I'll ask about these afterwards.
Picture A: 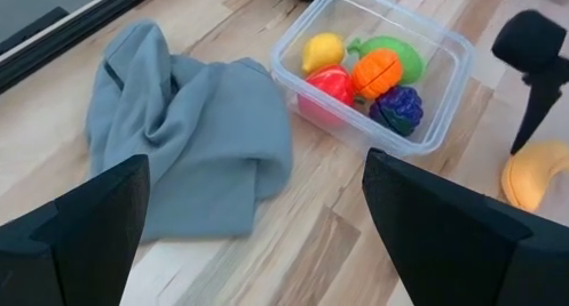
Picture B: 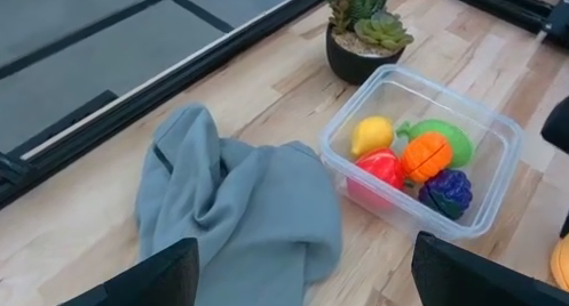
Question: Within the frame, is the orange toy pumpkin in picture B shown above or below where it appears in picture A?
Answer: Below.

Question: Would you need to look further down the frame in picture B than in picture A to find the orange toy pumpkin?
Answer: Yes.

